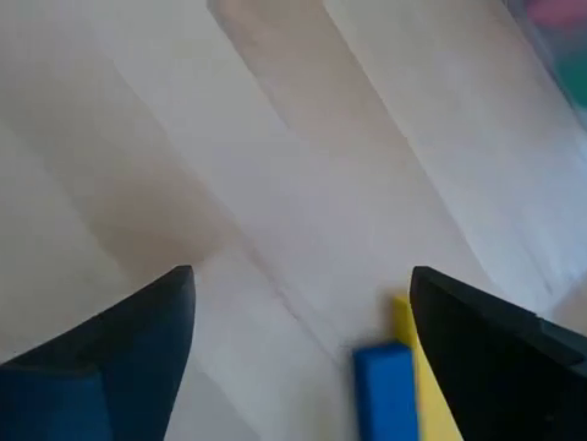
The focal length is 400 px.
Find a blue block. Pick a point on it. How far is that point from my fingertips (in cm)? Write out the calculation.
Where the fingertips would meet: at (307, 285), depth ≈ 10.9 cm
Blue block: at (383, 361), depth ≈ 17.6 cm
Forward = object depth - fingertip depth = 17.6 - 10.9 = 6.7 cm
Right of the fingertips ≈ 4.0 cm
Down from the fingertips ≈ 4.5 cm
Distance = √(forward² + right² + down²) = √(6.7² + 4.0² + 4.5²) = 9.0 cm
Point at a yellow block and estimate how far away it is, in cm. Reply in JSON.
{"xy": [434, 415], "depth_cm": 18.5}
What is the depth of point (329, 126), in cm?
18.3
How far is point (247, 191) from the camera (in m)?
0.17
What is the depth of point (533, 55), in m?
0.21
